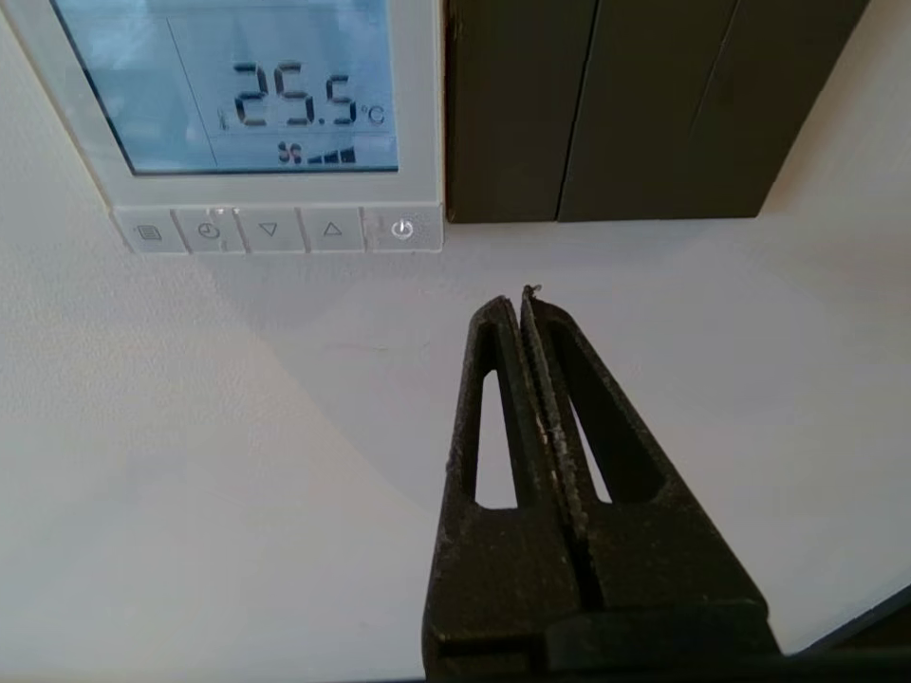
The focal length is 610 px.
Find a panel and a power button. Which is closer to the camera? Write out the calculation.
Panel: at (418, 95), depth ≈ 12.9 cm
Power button: at (401, 229), depth ≈ 15.7 cm
Depths: 12.9 < 15.7
Closer: panel
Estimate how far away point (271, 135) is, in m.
0.139
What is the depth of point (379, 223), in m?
0.156
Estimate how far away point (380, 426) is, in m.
0.276
